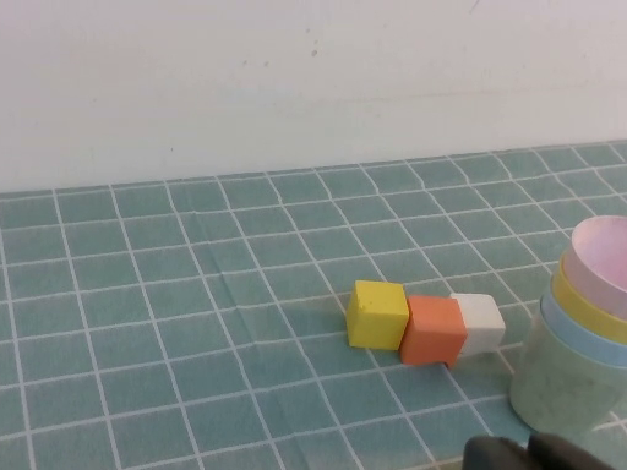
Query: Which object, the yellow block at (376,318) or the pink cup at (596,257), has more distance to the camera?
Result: yellow block
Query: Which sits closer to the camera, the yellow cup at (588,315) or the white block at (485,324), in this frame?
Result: yellow cup
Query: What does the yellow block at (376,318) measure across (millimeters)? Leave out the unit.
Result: 43
